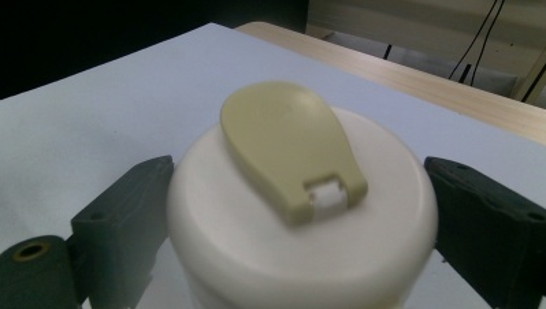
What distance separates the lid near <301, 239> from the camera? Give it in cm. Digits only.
5.6
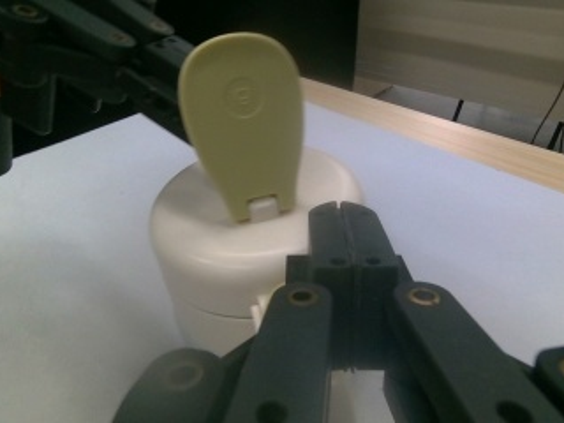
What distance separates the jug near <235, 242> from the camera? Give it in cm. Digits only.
11.7
